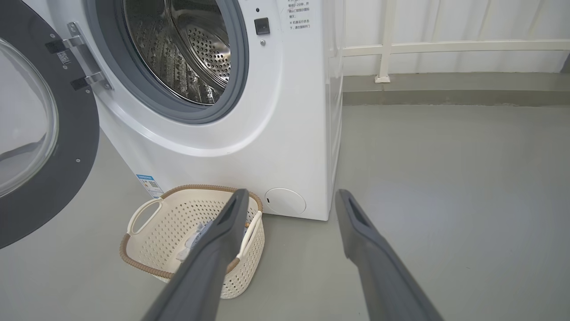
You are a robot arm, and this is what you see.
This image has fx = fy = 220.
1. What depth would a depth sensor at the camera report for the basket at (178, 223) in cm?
The z-distance from the camera to the basket at (178, 223) is 57 centimetres.
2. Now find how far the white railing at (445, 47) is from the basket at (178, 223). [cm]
The distance of the basket at (178, 223) from the white railing at (445, 47) is about 120 centimetres.
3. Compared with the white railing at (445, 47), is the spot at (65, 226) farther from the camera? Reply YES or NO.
NO.
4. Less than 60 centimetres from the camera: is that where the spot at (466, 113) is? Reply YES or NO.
NO.
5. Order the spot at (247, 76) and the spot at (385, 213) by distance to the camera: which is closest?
Between the spot at (247, 76) and the spot at (385, 213), the one that comes first in depth is the spot at (247, 76).
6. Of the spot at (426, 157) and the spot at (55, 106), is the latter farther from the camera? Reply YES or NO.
NO.
